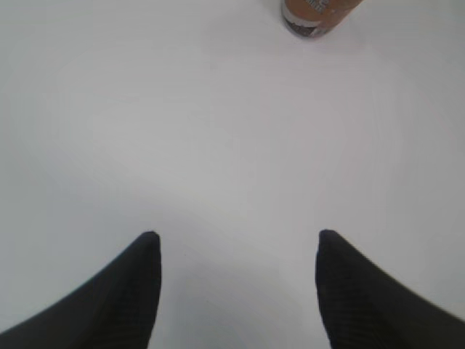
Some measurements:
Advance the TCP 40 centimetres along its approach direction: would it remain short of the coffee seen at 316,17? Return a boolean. false
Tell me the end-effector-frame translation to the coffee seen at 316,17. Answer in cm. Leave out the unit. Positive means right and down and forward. 6.5, -7.8, 21.7
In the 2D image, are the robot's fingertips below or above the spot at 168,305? above
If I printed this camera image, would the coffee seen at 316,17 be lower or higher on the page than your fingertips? higher
